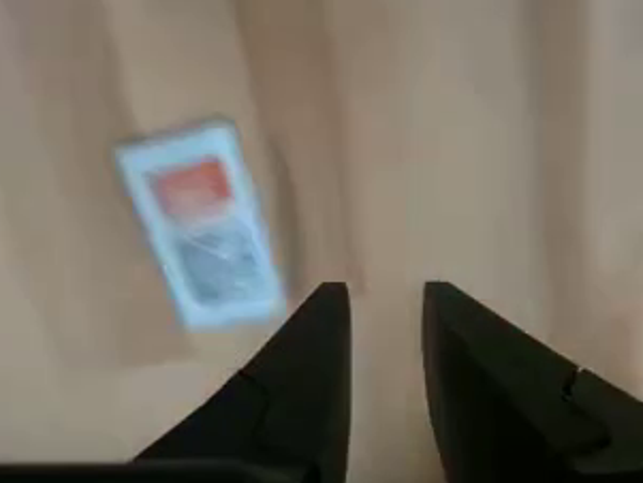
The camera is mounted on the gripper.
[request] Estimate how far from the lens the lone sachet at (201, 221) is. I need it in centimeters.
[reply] 21
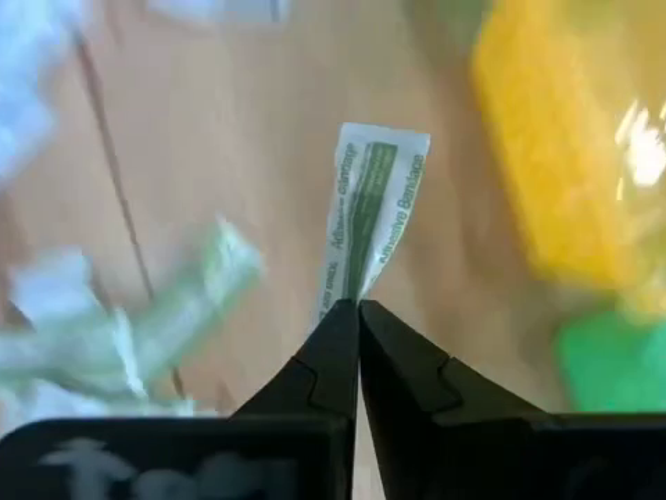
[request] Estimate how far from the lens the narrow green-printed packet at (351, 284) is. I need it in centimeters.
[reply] 11
